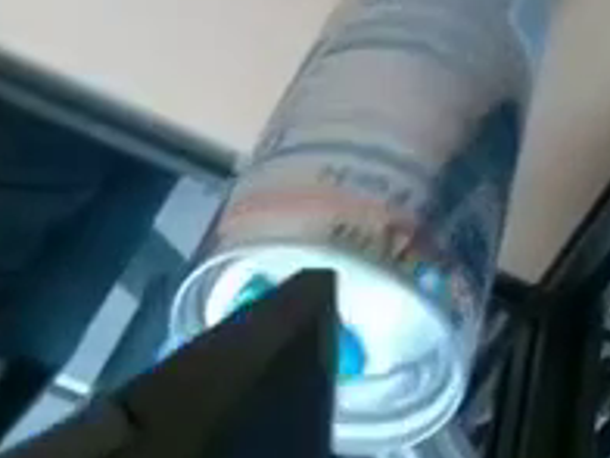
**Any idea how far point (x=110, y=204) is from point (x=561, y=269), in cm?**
49.5 centimeters

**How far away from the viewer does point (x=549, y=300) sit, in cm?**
31.0 centimeters

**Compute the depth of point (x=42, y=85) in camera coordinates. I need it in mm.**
327 millimeters

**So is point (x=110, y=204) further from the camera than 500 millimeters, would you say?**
yes

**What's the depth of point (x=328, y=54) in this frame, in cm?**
20.7 centimeters

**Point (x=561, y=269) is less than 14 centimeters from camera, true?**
no

